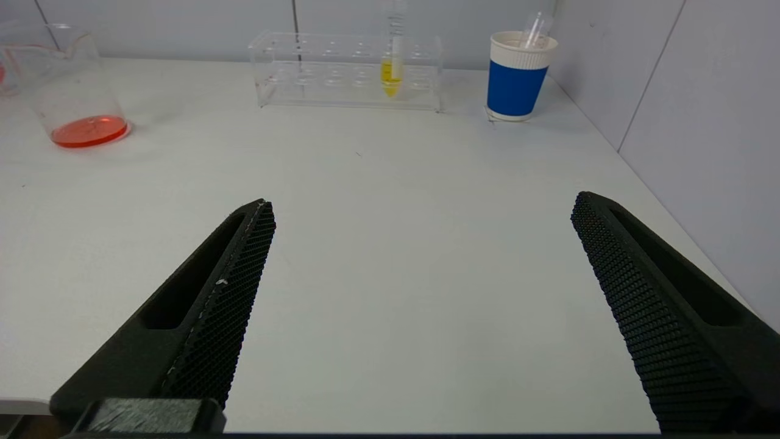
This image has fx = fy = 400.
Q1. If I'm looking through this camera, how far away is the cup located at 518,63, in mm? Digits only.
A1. 449

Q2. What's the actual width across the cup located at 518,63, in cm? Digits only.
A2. 6.3

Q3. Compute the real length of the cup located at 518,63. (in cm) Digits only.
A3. 10.9

